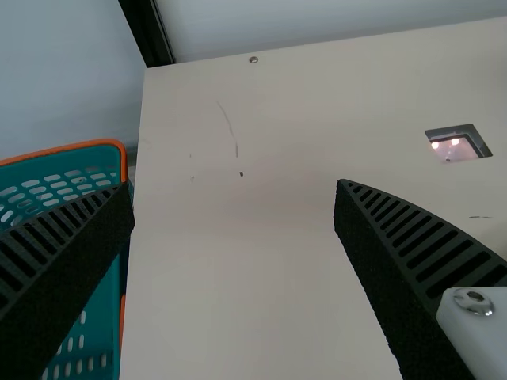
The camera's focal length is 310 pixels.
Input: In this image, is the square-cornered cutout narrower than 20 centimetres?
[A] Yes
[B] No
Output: [A]
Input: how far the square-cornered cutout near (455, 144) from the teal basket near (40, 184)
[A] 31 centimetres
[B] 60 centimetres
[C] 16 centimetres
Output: [B]
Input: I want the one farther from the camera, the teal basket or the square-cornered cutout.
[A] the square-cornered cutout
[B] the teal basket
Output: [B]
